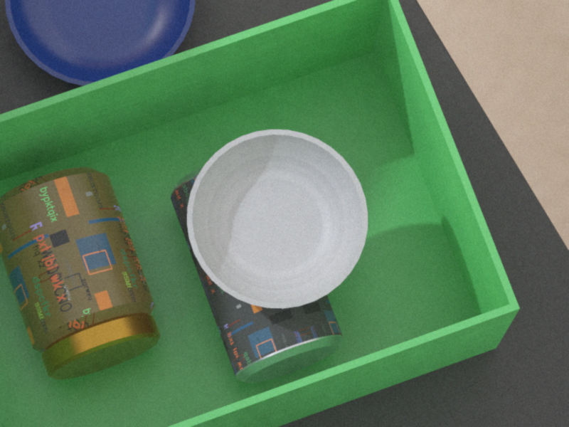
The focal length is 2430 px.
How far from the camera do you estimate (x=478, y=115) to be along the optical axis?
1476 mm

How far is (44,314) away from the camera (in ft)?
4.50

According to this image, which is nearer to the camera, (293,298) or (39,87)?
(293,298)

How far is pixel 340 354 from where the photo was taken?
1.44 m

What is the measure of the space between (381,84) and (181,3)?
0.13 meters

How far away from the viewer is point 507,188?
1466 mm

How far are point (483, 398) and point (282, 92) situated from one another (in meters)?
0.22

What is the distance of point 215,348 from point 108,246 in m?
0.10

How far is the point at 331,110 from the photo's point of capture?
1471mm

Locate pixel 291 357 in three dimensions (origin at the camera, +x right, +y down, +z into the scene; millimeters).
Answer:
(4, 82, 1376)

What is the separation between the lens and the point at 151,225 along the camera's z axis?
145.2cm

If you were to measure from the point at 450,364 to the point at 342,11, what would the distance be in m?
0.22

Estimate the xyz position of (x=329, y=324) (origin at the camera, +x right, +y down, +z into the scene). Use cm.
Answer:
(2.6, 6.4, 138.6)

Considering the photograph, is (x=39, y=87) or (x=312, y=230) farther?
(x=39, y=87)

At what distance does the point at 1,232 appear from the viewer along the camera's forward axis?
1392mm

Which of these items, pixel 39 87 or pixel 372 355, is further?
pixel 39 87

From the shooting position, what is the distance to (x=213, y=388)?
1.43 metres

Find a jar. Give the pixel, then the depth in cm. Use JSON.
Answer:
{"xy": [75, 272], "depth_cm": 136.8}
